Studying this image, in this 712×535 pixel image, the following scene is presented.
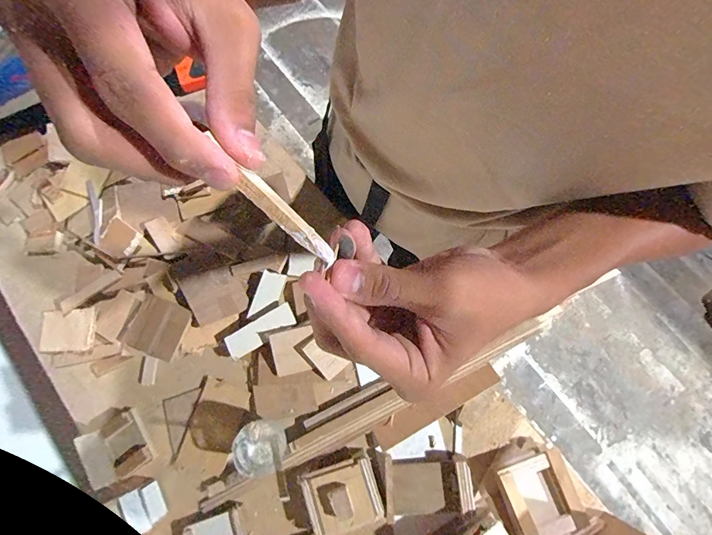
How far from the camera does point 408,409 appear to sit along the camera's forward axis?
527mm

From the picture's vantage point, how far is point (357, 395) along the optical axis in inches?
21.26

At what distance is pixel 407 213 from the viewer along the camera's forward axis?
0.439 m

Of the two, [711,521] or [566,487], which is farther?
[711,521]

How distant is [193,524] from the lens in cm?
50.2

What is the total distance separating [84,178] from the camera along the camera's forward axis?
24.57 inches

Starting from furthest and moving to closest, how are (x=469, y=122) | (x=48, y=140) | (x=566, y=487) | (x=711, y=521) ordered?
(x=711, y=521), (x=48, y=140), (x=566, y=487), (x=469, y=122)

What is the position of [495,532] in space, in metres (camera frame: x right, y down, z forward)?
(0.170, 0.323, 0.446)

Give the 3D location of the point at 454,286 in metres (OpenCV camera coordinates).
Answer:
(0.048, 0.009, 0.177)

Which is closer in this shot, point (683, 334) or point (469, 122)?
point (469, 122)

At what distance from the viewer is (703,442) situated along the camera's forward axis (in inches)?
49.23

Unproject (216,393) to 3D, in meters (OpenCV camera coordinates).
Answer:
(-0.212, 0.191, 0.556)

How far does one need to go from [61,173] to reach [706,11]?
813mm

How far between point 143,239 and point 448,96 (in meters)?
0.536

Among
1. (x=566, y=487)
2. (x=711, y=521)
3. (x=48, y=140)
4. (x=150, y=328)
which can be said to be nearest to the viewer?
(x=566, y=487)

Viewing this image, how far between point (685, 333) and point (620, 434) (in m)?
0.467

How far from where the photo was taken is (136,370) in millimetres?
564

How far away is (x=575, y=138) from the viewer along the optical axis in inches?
9.00

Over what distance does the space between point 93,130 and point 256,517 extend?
55.1 centimetres

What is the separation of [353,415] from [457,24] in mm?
483

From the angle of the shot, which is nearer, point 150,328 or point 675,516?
point 150,328

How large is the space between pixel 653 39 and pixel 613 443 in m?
1.518

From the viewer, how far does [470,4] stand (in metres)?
0.199
